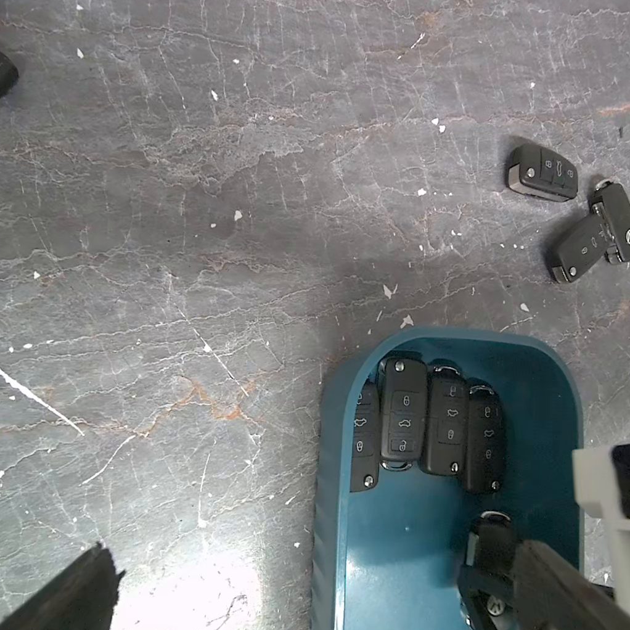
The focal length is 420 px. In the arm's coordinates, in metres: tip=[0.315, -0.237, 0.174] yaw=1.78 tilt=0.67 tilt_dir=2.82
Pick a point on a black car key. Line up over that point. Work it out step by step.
Black car key: pixel (449, 388)
Where the gripper would land: (214, 460)
Gap right in the image: about 0.151 m
Gap up in the image: about 0.037 m
Image right, in the arm's axes = (cos(yaw), sin(yaw)) = (cos(1.78), sin(1.78)) = (-0.208, 0.978)
Image up, in the arm's axes = (-sin(yaw), cos(yaw)) = (-0.978, -0.208)
Move = gap right * image right + gap up * image up = 0.151 * (-0.208, 0.978) + 0.037 * (-0.978, -0.208) = (-0.068, 0.140) m
Target = tip + move = (0.315, -0.237) + (-0.068, 0.140) = (0.247, -0.097) m
Length of the move = sqrt((-0.068)^2 + 0.140^2) = 0.156 m
Lined up before the move (within 0.02 m)? 0.156 >= 0.02, so no
